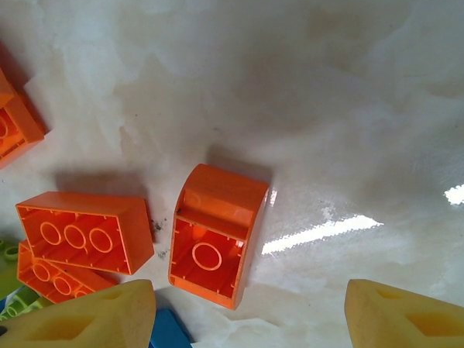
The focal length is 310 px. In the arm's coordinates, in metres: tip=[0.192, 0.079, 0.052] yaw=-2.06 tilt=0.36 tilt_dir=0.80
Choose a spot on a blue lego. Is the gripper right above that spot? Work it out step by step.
Blue lego: at (169, 346)
Spot straight below the gripper: (283, 226)
Error right in the image ~ -0.056 m
Error up in the image ~ -0.074 m
Image right, in the arm's axes = (cos(yaw), sin(yaw)) = (cos(-2.06), sin(-2.06)) = (-0.470, -0.883)
Image up, in the arm's axes = (-sin(yaw), cos(yaw)) = (0.883, -0.470)
Move = error right * image right + error up * image up = -0.056 * (-0.470, -0.883) + (-0.074) * (0.883, -0.470) = (-0.039, 0.084) m
Goal = tip + move = (0.192, 0.079) + (-0.039, 0.084) = (0.153, 0.163) m
Distance to move = sqrt((-0.039)**2 + 0.084**2) = 0.093 m
Lined up (within 0.02 m)? 0.093 >= 0.02, so no
